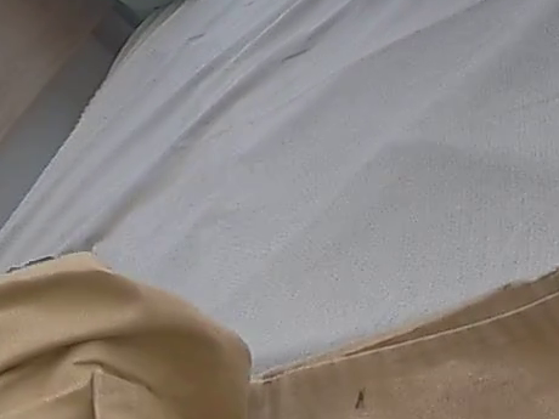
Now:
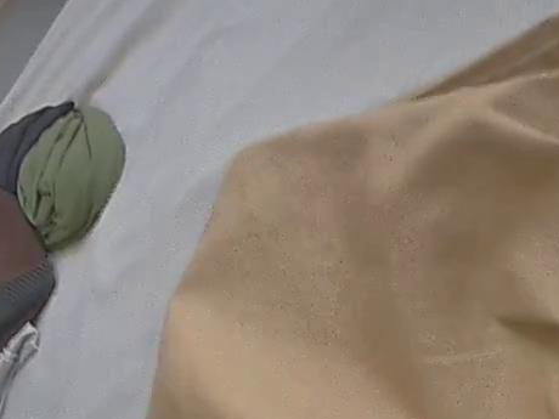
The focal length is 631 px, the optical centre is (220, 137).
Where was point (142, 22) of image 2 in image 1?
[144, 180]
